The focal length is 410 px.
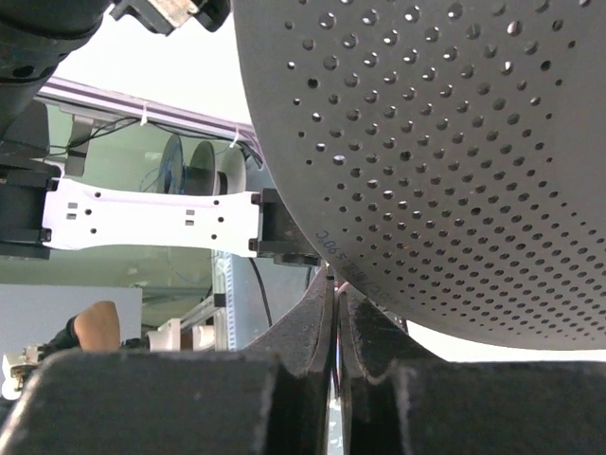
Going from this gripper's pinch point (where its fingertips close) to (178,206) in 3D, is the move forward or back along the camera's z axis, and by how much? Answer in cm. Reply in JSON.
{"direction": "forward", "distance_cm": 26.3}

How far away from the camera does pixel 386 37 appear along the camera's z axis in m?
0.06

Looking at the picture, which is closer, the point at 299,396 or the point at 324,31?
the point at 299,396

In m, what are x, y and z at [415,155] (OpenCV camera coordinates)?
(0.022, -0.014, 0.079)

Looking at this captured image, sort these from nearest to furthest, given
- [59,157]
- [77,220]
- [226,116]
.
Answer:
[77,220] < [59,157] < [226,116]

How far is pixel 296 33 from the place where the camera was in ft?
0.21

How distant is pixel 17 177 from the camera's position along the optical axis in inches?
15.43

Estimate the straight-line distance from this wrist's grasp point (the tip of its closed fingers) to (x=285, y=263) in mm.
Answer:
278

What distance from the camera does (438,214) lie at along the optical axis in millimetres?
89

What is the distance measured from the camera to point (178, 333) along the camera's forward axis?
1.07 m

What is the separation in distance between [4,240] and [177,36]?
364 millimetres

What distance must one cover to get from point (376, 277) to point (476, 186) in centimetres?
3.6

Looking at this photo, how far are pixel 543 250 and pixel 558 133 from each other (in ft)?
0.11

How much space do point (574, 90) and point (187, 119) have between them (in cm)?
73.7

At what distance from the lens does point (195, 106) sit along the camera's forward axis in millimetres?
736

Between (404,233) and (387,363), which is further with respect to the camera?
(404,233)

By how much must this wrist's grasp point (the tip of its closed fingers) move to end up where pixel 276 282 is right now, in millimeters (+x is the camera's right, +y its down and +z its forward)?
(-55, 75, 550)

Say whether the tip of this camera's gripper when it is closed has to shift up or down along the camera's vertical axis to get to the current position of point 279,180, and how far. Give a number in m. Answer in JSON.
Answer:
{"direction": "up", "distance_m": 0.027}

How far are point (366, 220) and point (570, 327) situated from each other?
81 millimetres

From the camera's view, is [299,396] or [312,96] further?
[312,96]

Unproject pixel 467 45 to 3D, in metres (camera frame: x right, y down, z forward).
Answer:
(0.027, -0.030, 0.064)

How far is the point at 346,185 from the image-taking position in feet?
0.28

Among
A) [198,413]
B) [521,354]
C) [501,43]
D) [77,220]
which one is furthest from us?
[77,220]

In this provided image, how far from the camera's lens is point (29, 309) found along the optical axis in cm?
193.4

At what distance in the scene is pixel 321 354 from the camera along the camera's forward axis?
7.3cm

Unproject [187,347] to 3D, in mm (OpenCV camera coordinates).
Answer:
(-286, 298, 1043)

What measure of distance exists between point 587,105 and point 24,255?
0.44 m
